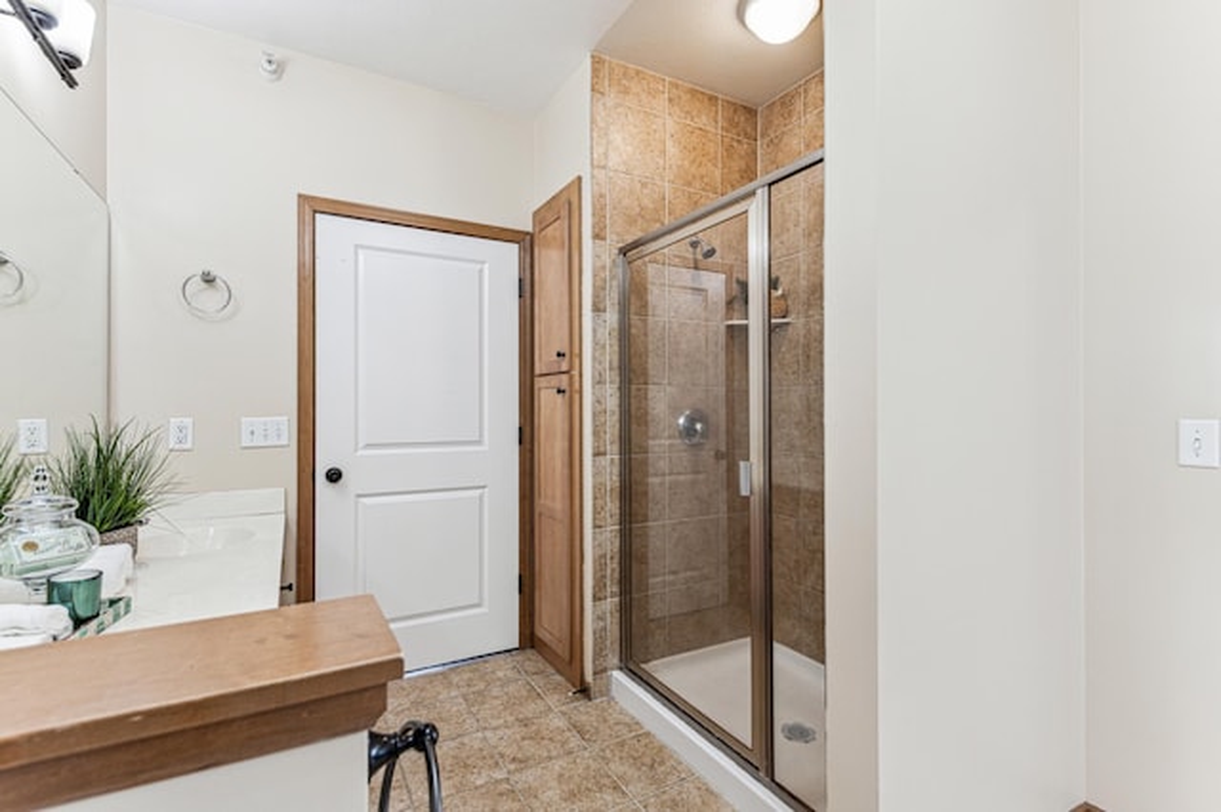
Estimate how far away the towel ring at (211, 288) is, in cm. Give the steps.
Edges: (179, 293), (233, 293)
Actual span ~ 20.8 cm
Span in the image = 233 - 179 = 54 px
Focal length ~ 580 px
Distance from the camera = focal length * actual span / span in the image = 580 * 20.8 / 54 = 223.4 cm
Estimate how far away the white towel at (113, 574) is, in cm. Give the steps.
Edges: (107, 545), (107, 598)
Actual span ~ 10.6 cm
Span in the image = 598 - 545 = 53 px
Distance from the camera = focal length * actual span / span in the image = 580 * 10.6 / 53 = 116.0 cm
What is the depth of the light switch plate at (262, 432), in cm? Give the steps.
Edges: (240, 433), (289, 432)
Actual span ~ 19.8 cm
Span in the image = sqrt((289 - 240)**2 + (433 - 432)**2) = 49 px
Distance from the camera = focal length * actual span / span in the image = 580 * 19.8 / 49 = 234.4 cm
